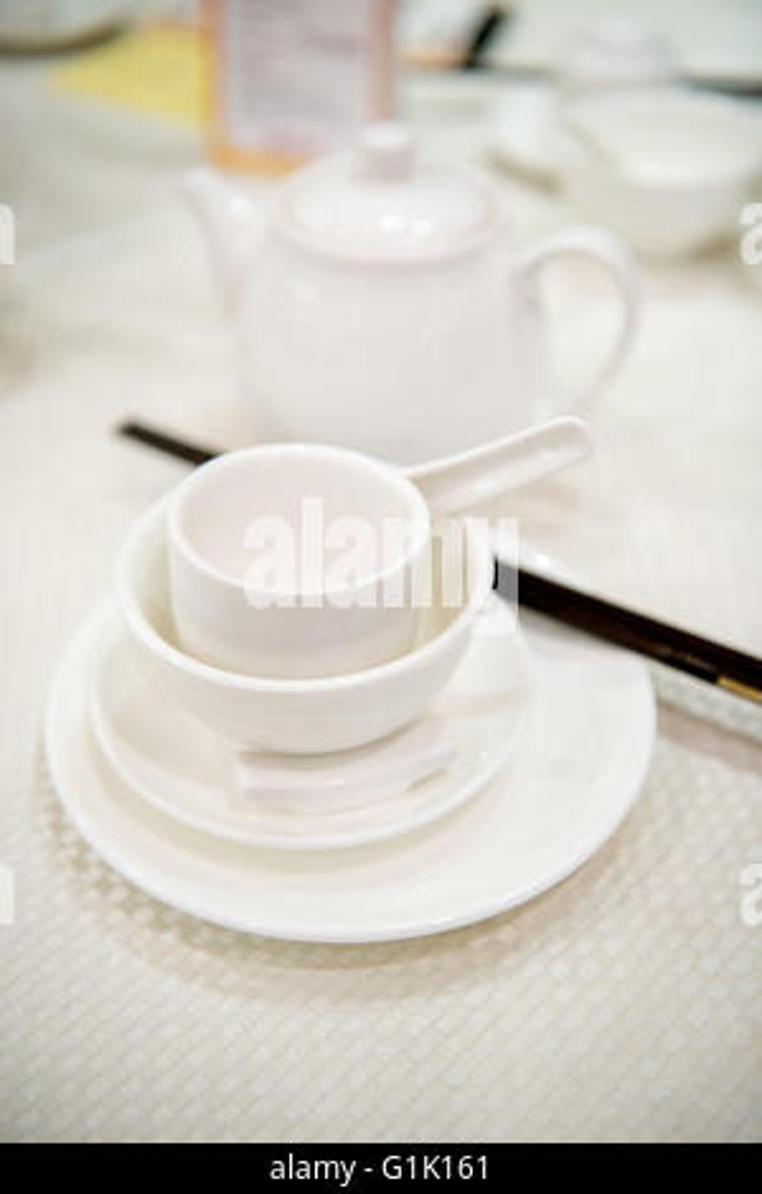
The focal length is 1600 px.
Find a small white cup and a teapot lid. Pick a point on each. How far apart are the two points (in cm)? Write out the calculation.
Small white cup: at (295, 562), depth ~ 51.5 cm
Teapot lid: at (387, 201), depth ~ 58.4 cm
Offset across the image ~ 13.7 cm
Depth offset = 58.4 - 51.5 = 6.9 cm
Straight-line distance = sqrt(offset across the image**2 + depth offset**2) = sqrt(13.7**2 + 6.9**2) = 15.3 cm
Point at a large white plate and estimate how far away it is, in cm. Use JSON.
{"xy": [417, 865], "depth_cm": 45.1}
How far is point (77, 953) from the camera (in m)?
0.447
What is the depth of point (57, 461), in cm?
65.9
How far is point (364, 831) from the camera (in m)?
0.444
